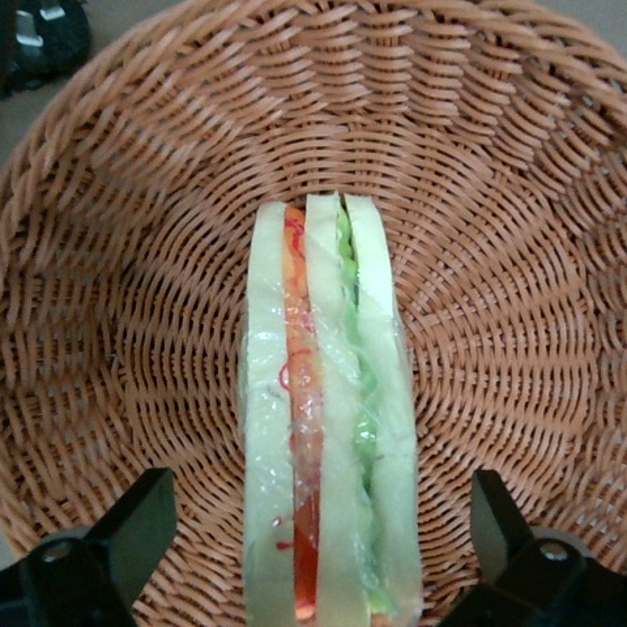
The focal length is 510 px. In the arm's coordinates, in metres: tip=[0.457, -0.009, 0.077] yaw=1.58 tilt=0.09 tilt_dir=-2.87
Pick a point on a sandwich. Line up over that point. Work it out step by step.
Sandwich: pixel (321, 419)
Going straight down, the gripper lands at: (326, 482)
Offset right in the image ≈ 0.001 m
Offset up in the image ≈ 0.026 m
Image right, in the arm's axes = (cos(yaw), sin(yaw)) = (cos(1.58), sin(1.58)) = (-0.009, 1.000)
Image up, in the arm's axes = (-sin(yaw), cos(yaw)) = (-1.000, -0.009)
Move = offset right × image right + offset up × image up = 0.001 × (-0.009, 1.000) + 0.026 × (-1.000, -0.009) = (-0.026, 0.001) m
New position = tip + move = (0.457, -0.009) + (-0.026, 0.001) = (0.431, -0.008) m
Distance to move = √((-0.026)² + 0.001²) = 0.026 m
Lined up already (within 0.02 m)? 0.026 ≥ 0.02, so no
